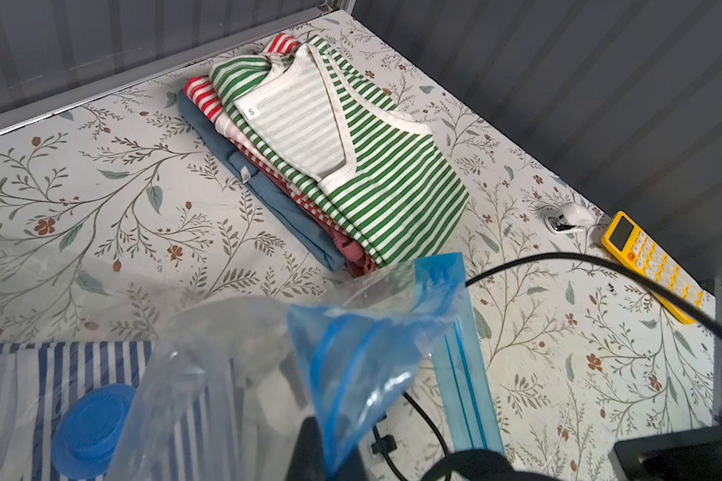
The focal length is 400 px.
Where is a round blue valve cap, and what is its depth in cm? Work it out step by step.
Position in the image: (94, 430)
Edges: (61, 418), (119, 439)
Apparent size = √((119 - 61)² + (439 - 418)²) = 62 px
Real size ≈ 3.9 cm
Distance from the camera = focal length · real size / apparent size = 400 · 3.9 / 62 = 25.2 cm
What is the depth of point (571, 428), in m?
0.378
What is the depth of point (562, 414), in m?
0.383
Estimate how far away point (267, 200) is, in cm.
41.2
